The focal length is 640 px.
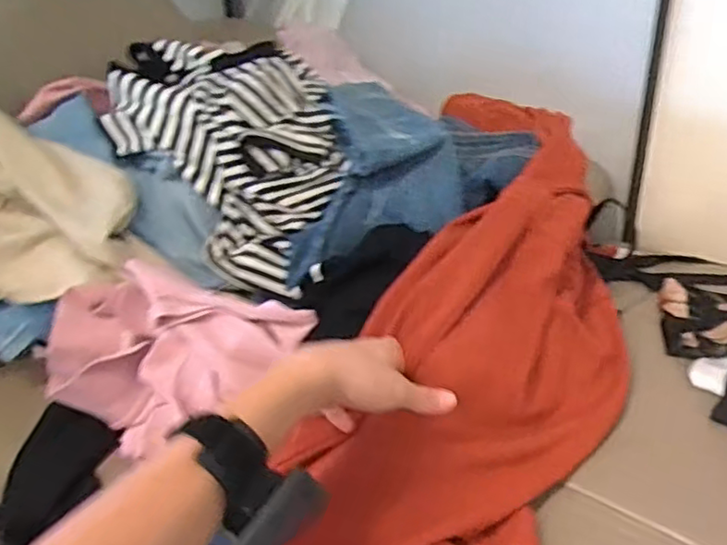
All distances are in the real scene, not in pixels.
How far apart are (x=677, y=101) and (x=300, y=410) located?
0.87 m

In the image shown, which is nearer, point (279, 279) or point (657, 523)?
point (657, 523)

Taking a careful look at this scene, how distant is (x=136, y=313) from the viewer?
0.67m

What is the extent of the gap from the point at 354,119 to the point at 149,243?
297 mm

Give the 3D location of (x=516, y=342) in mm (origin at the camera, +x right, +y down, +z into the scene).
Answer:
(150, 68, 621)

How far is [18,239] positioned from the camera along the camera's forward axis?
798mm

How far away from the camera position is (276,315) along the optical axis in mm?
670

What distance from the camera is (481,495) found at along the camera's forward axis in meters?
0.54

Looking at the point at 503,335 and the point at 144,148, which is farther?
the point at 144,148

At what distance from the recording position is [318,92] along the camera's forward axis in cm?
85.7

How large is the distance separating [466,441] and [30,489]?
1.631 ft

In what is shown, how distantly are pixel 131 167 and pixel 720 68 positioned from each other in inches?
34.36

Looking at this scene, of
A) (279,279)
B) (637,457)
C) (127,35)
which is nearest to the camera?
(637,457)

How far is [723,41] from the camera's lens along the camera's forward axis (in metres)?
0.94

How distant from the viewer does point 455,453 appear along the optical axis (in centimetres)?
55.4

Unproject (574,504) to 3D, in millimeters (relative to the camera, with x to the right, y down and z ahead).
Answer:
(185, 204, 557)

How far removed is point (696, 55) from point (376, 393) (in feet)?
2.69

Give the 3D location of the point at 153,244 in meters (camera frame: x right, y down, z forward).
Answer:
(-0.252, -0.034, 0.773)

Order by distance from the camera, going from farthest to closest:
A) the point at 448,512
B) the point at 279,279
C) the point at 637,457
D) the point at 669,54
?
the point at 669,54 > the point at 279,279 > the point at 637,457 > the point at 448,512

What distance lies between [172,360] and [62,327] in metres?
0.13

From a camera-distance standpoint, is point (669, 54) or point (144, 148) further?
point (669, 54)

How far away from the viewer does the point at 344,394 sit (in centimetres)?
44.6

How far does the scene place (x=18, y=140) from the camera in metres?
0.82
